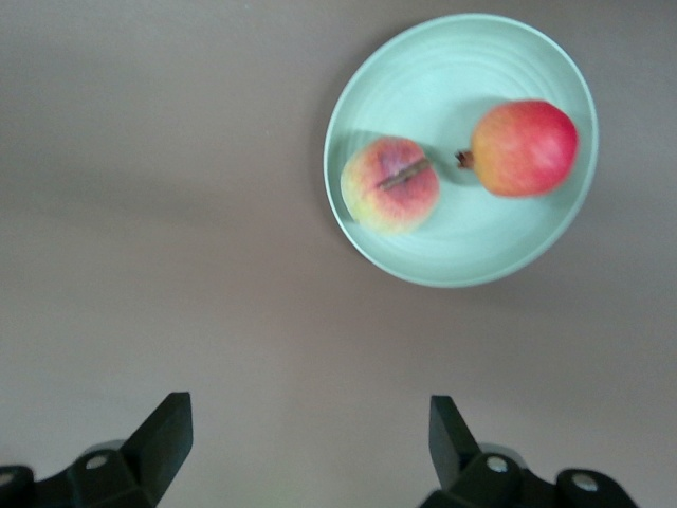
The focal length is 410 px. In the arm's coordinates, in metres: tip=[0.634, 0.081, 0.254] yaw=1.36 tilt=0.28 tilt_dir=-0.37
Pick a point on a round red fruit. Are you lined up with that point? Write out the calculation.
Round red fruit: at (527, 147)
Spot straight below the gripper: (337, 228)
Gap right in the image ≈ 0.137 m
Gap up in the image ≈ 0.078 m
Image right, in the arm's axes = (cos(yaw), sin(yaw)) = (cos(1.36), sin(1.36)) = (0.209, 0.978)
Image up, in the arm's axes = (-sin(yaw), cos(yaw)) = (-0.978, 0.209)
Move = gap right × image right + gap up × image up = 0.137 × (0.209, 0.978) + 0.078 × (-0.978, 0.209) = (-0.048, 0.150) m
Target = tip + move = (0.634, 0.081) + (-0.048, 0.150) = (0.586, 0.231) m
Length of the move = √((-0.048)² + 0.150²) = 0.157 m
Lined up (within 0.02 m)? 0.157 ≥ 0.02, so no
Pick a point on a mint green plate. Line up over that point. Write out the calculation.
Mint green plate: at (445, 75)
Spot straight below the gripper: (337, 228)
Gap right in the image ≈ 0.090 m
Gap up in the image ≈ 0.127 m
Image right, in the arm's axes = (cos(yaw), sin(yaw)) = (cos(1.36), sin(1.36)) = (0.209, 0.978)
Image up, in the arm's axes = (-sin(yaw), cos(yaw)) = (-0.978, 0.209)
Move = gap right × image right + gap up × image up = 0.090 × (0.209, 0.978) + 0.127 × (-0.978, 0.209) = (-0.105, 0.115) m
Target = tip + move = (0.634, 0.081) + (-0.105, 0.115) = (0.529, 0.196) m
Length of the move = √((-0.105)² + 0.115²) = 0.156 m
Lined up before the move (within 0.02 m)? 0.156 ≥ 0.02, so no
